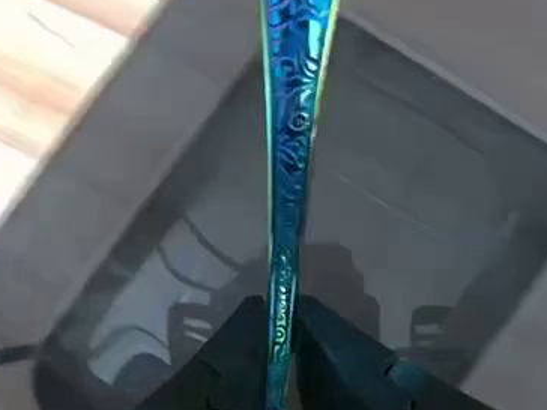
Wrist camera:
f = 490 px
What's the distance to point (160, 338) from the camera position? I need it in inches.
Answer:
Roughly 7 inches from the viewpoint.
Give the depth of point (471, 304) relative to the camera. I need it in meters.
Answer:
Estimated at 0.17 meters.
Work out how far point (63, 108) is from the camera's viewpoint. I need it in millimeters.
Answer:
Maybe 185 millimeters.
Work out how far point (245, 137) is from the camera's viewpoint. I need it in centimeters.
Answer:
About 18 centimeters.
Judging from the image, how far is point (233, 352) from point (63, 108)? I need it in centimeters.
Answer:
The distance is about 15 centimeters.
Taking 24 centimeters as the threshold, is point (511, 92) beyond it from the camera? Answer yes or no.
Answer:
No.
